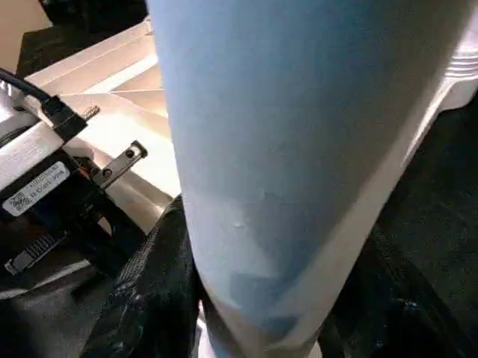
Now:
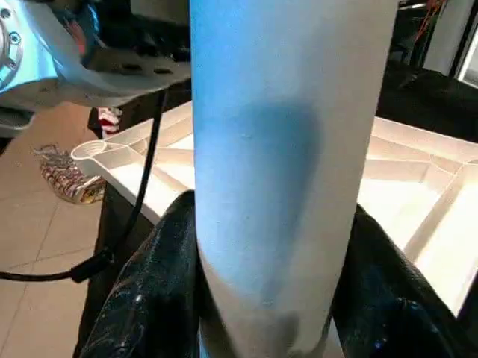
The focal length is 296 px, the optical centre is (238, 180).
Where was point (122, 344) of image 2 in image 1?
on the gripper
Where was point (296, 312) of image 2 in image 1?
moved
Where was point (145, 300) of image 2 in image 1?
on the gripper
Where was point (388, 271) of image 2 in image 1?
on the gripper
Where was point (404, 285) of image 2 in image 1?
on the gripper
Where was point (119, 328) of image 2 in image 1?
on the gripper
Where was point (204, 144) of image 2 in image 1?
moved
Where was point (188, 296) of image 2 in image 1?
on the gripper
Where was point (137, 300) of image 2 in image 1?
on the gripper
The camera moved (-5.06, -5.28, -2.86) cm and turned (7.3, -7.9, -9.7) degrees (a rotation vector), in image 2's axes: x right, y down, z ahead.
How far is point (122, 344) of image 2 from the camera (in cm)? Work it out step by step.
Match in image 1: it moves with the camera, so can't triangulate
Depth ≈ 5.3 cm
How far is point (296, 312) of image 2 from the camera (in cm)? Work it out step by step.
Match in image 1: it moved, so can't triangulate
Depth ≈ 7.5 cm
